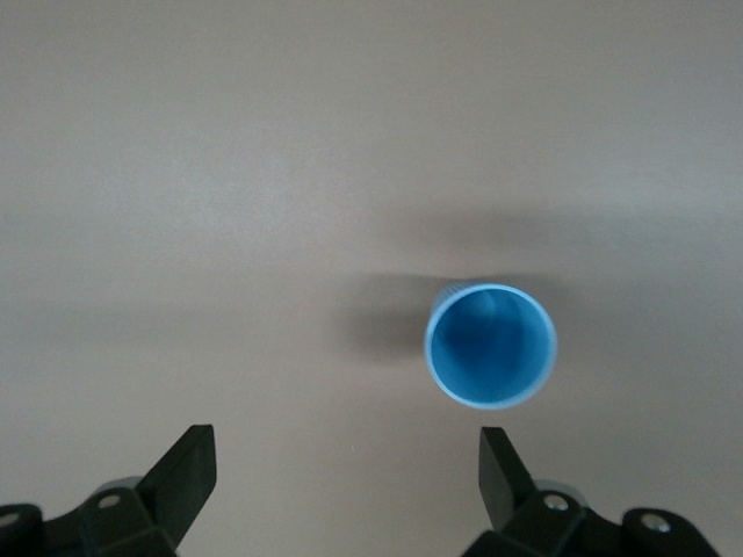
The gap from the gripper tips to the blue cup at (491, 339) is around two hundred thirty-five millimetres.
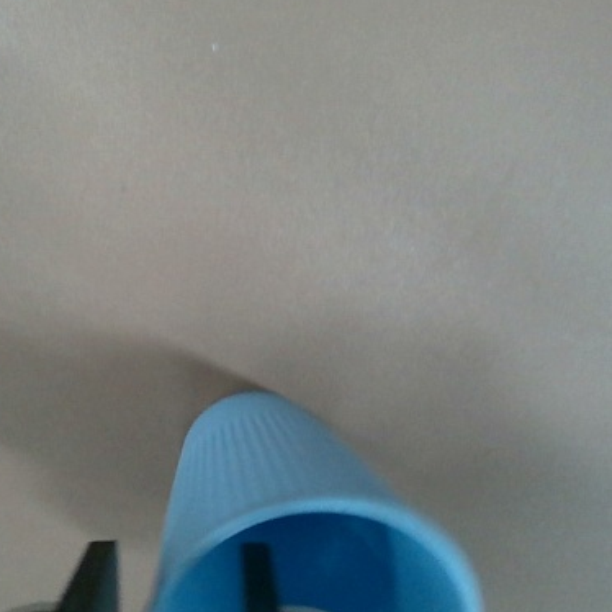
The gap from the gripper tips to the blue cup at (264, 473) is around forty-four millimetres.
